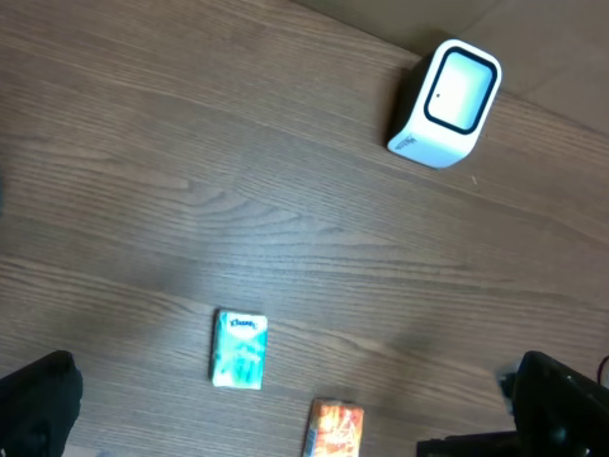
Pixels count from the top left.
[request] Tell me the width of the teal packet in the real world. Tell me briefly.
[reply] Around 52 millimetres across.
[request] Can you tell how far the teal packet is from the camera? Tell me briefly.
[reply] Close to 419 millimetres.
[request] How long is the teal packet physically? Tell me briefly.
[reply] Around 75 millimetres, longest side.
